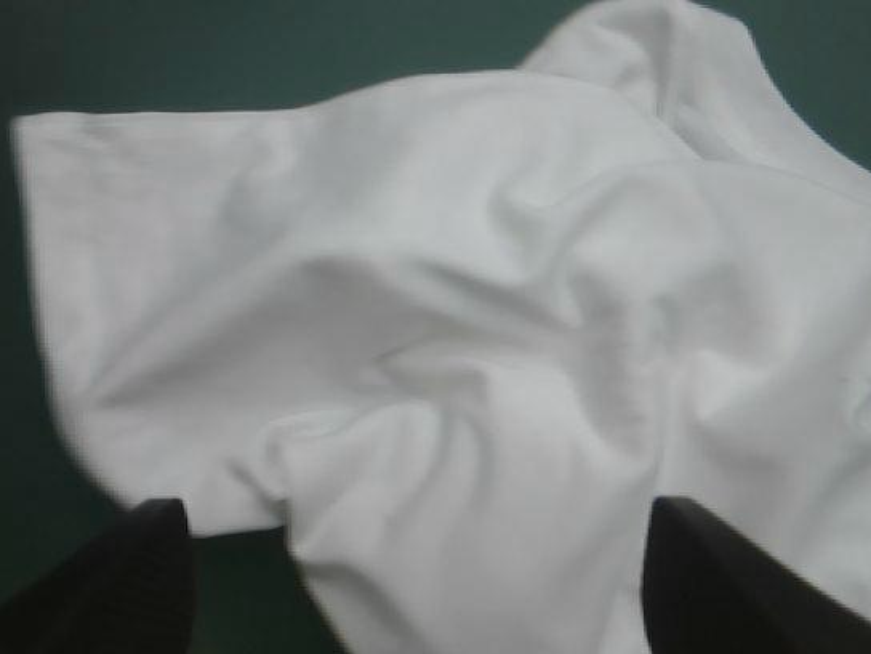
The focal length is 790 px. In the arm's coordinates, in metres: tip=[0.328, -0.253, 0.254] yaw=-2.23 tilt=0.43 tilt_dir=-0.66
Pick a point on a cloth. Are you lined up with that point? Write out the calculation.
Cloth: at (431, 321)
Spot straight below the gripper: (422, 464)
Error right in the image ≈ 0.005 m
Error up in the image ≈ 0.049 m
Image right, in the arm's axes = (cos(yaw), sin(yaw)) = (cos(-2.23), sin(-2.23)) = (-0.612, -0.790)
Image up, in the arm's axes = (-sin(yaw), cos(yaw)) = (0.790, -0.612)
Move = error right × image right + error up × image up = 0.005 × (-0.612, -0.790) + 0.049 × (0.790, -0.612) = (0.036, -0.034) m
Target = tip + move = (0.328, -0.253) + (0.036, -0.034) = (0.364, -0.287) m
Distance to move = √(0.036² + (-0.034)²) = 0.050 m
Lined up (within 0.02 m)? 0.050 ≥ 0.02, so no
